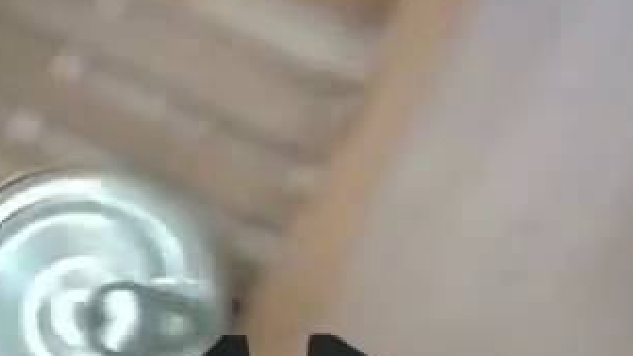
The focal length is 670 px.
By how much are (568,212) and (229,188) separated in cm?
10.4

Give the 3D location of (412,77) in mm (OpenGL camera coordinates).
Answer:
(27, 29, -206)

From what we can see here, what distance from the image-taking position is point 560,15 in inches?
8.97

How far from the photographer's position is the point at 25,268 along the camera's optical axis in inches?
6.13

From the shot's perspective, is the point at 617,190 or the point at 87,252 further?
the point at 617,190

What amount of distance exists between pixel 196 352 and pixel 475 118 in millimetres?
117

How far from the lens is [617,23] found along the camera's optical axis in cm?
22.8

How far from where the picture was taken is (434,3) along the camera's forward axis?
0.684ft

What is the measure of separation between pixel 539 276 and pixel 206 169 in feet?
0.352

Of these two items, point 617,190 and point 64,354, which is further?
point 617,190

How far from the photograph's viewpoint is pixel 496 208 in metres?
0.217

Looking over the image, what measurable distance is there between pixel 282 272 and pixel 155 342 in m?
0.049

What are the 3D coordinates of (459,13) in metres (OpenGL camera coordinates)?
(0.040, 0.047, -0.209)

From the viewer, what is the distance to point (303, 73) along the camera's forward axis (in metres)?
0.219

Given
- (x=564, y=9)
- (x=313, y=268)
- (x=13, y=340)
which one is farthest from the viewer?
(x=564, y=9)

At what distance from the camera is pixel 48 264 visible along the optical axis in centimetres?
15.7

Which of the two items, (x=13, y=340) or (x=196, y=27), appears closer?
(x=13, y=340)

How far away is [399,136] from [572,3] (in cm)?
6.7

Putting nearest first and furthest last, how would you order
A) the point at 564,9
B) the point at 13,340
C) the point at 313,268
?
the point at 13,340 → the point at 313,268 → the point at 564,9

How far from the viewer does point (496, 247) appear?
21.5 centimetres

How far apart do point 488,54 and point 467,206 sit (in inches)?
1.91

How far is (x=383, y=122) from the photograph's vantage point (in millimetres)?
203

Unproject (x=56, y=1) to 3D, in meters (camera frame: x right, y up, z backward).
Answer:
(-0.088, 0.060, -0.221)
